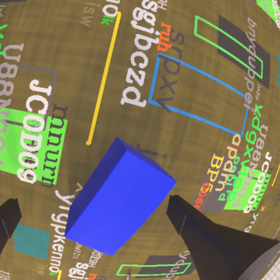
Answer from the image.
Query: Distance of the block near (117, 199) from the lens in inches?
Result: I'd say 3.5 inches.
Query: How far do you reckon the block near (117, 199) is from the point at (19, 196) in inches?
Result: They're about 3.3 inches apart.
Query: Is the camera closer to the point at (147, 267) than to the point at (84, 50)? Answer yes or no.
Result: No
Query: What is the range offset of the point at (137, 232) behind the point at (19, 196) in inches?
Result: Looks like 1.3 inches.
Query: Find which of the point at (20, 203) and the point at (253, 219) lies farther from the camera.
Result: I think the point at (253, 219).
